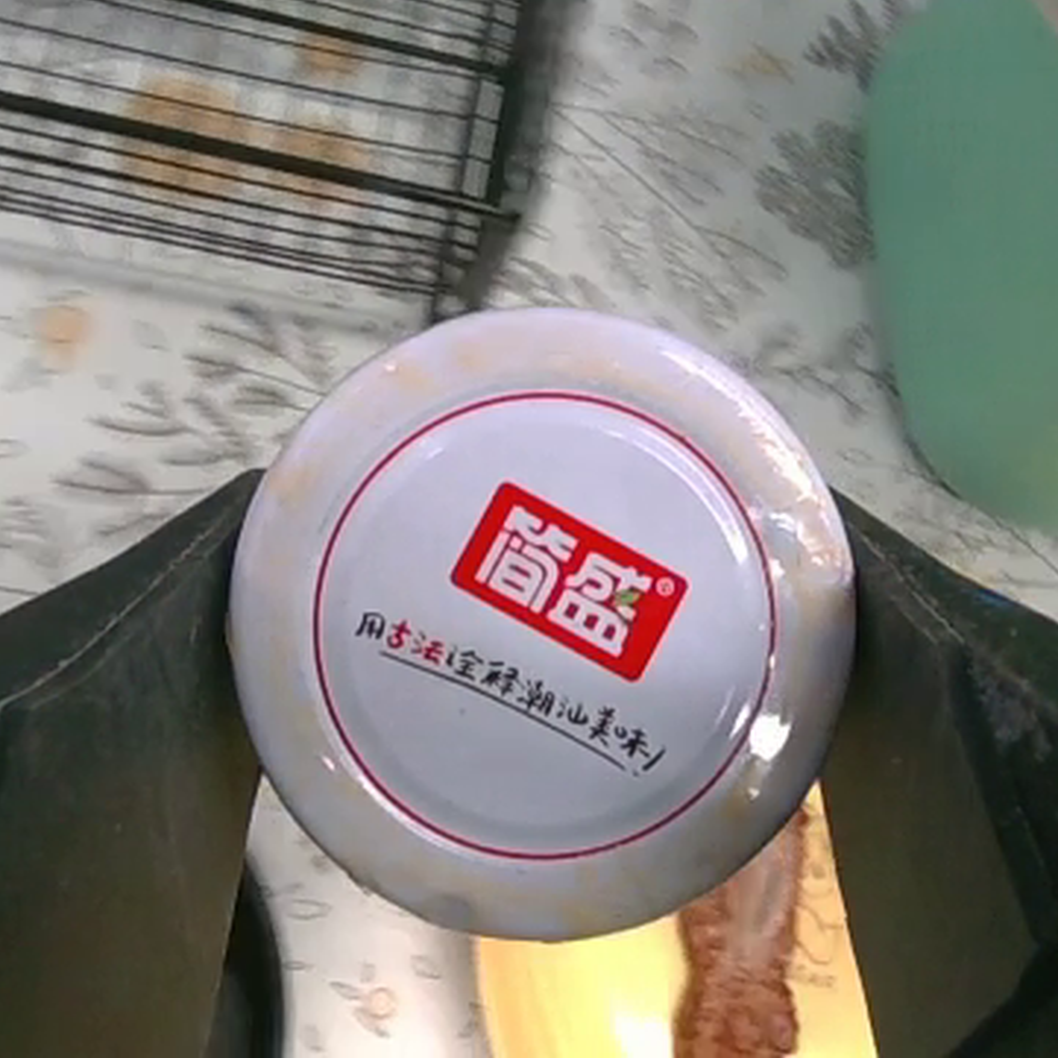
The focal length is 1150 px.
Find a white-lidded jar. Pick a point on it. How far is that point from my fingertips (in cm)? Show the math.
Where the fingertips would meet: pixel (540, 504), depth ≈ 14.9 cm
White-lidded jar: pixel (546, 587), depth ≈ 10.9 cm
Forward = object depth - fingertip depth = 10.9 - 14.9 = -4.0 cm
Right of the fingertips ≈ 0.1 cm
Down from the fingertips ≈ 0.3 cm
Total distance = sqrt(forward^2 + right^2 + down^2) = sqrt((-4.0)^2 + 0.1^2 + 0.3^2) = 4.0 cm
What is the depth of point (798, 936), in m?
0.33
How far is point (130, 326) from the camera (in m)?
0.33
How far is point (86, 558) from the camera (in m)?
0.31
